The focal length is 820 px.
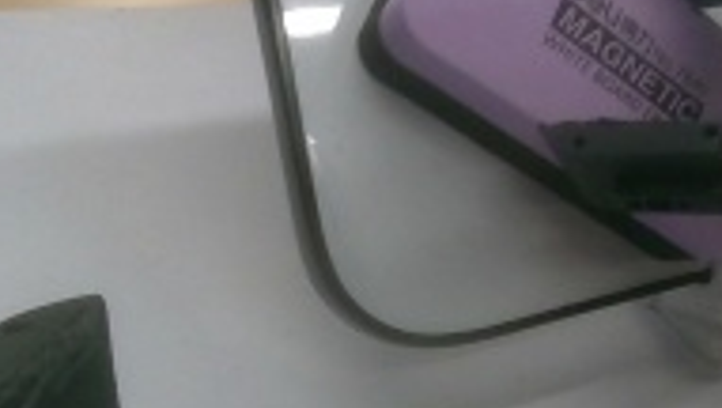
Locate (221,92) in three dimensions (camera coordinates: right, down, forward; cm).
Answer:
(-5.6, -4.4, 33.9)

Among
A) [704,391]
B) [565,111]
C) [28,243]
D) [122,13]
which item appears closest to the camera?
[565,111]

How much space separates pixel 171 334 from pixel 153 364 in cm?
1.2

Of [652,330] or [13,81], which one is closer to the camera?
[652,330]

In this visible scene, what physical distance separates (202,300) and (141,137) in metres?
0.090

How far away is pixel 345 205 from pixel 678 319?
0.120m

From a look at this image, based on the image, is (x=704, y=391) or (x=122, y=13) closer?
(x=704, y=391)

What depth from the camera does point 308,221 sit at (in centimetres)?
18.9

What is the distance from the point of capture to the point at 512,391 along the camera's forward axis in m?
0.222

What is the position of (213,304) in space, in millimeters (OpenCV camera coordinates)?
(-43, 29, 239)

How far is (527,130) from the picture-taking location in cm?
18.4

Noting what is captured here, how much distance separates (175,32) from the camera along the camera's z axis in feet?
1.233

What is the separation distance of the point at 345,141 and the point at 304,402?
6.9 cm

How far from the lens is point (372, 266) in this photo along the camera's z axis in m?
0.192

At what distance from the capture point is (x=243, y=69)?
35.6 cm

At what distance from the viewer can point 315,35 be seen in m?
0.194

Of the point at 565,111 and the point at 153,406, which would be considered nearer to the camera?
the point at 565,111

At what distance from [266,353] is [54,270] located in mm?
70

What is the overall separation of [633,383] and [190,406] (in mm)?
124

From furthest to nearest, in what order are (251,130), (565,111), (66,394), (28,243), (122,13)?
(122,13)
(251,130)
(28,243)
(565,111)
(66,394)

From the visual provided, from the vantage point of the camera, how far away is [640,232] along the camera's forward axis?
21.2 cm

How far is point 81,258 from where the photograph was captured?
0.249 meters

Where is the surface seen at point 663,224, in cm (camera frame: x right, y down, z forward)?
(7.4, 0.5, 19.8)
